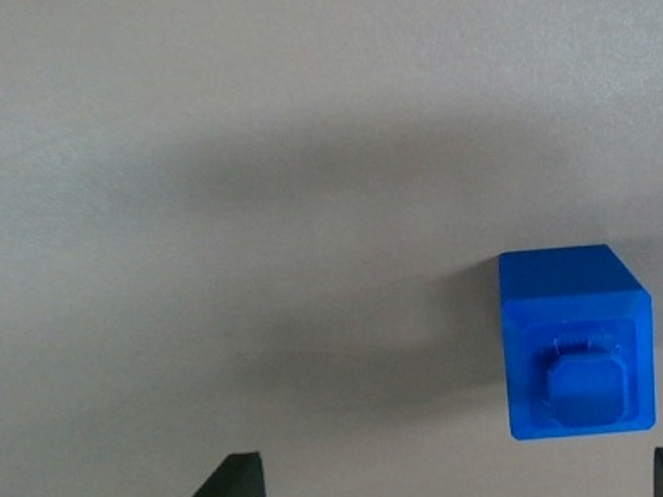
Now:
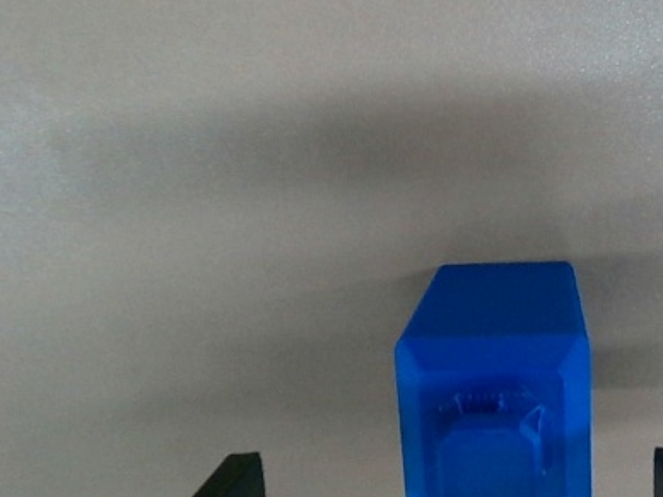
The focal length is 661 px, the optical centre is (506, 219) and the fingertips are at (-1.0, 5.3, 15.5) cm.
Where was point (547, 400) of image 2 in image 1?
[623, 340]
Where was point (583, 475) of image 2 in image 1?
[650, 399]
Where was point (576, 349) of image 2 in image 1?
[642, 300]
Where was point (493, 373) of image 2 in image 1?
[582, 321]
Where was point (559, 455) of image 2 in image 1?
[633, 383]
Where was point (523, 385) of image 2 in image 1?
[605, 329]
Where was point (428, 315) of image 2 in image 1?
[518, 284]
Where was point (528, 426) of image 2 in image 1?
[617, 356]
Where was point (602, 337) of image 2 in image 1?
[653, 295]
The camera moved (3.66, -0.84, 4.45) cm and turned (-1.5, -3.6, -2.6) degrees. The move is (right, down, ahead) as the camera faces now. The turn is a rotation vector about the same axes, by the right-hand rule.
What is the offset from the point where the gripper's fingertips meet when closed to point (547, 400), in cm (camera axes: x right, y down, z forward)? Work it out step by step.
In image 1: (623, 340)
Lens distortion: small
Without the rotation = (623, 340) rotated by (1.5, 3.6, 2.6) degrees = (660, 330)
Shift in x = 660 - 547 = 113 px
Pixels from centre = 660 - 506 = 154 px
Depth = (focal length * move right - pixels from centre * move ahead) / shift = (661 * 3.66 - 154 * 4.45) / 113 = (2419.26 - 685.3) / 113 = 1733.96 / 113 = 15.3 cm
Right of the camera = (x - centre x) * depth / focal length = (547 - 506) * 15.3 / 661 = 0.9 cm
Down from the camera = (y - centre y) * depth / focal length = (400 - 219) * 15.3 / 661 = 4.2 cm
Offset = (right, down, depth) - fingertips = (0.9, 4.2, 15.3) - (-1.0, 5.3, 15.5) = (1.9, -1.1, -0.2) cm
Between the fingers? maybe
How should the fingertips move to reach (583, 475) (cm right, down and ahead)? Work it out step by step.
In image 1: (650, 399)
Lens distortion: small
Without the rotation = (650, 399) rotated by (1.5, 3.6, 2.6) degrees = (685, 390)
Shift in x = 685 - 583 = 102 px
Pixels from centre = 685 - 506 = 179 px
Depth = (focal length * move right - pixels from centre * move ahead) / shift = (661 * 3.66 - 179 * 4.45) / 102 = (2419.26 - 796.55) / 102 = 1622.71 / 102 = 15.9 cm
Right of the camera = (x - centre x) * depth / focal length = (583 - 506) * 15.9 / 661 = 1.9 cm
Down from the camera = (y - centre y) * depth / focal length = (475 - 219) * 15.9 / 661 = 6.2 cm
Offset = (right, down, depth) - fingertips = (1.9, 6.2, 15.9) - (-1.0, 5.3, 15.5) = (2.9, 0.9, 0.4) cm
Between the fingers? maybe
